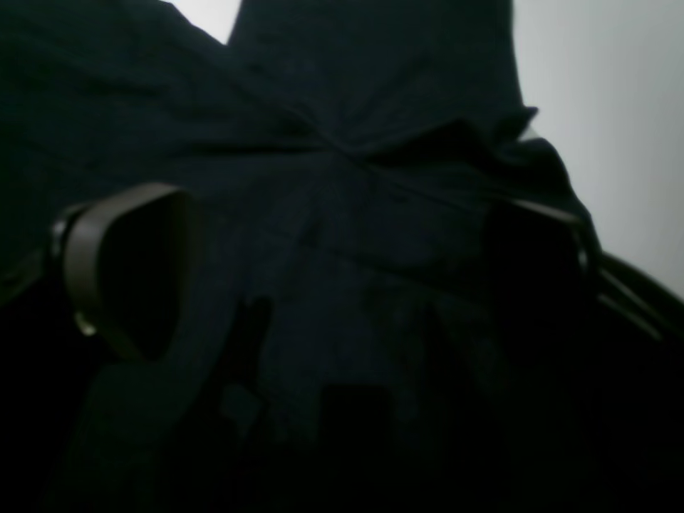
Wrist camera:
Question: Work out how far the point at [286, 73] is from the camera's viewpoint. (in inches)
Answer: 9.6 inches.

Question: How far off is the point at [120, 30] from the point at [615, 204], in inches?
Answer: 13.5 inches.

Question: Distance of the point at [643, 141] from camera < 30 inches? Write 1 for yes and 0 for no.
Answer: 1

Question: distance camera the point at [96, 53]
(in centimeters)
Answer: 22.5 centimeters.

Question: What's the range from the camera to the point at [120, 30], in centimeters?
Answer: 23.5 centimeters.

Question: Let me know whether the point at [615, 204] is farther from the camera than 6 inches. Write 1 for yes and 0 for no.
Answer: 1

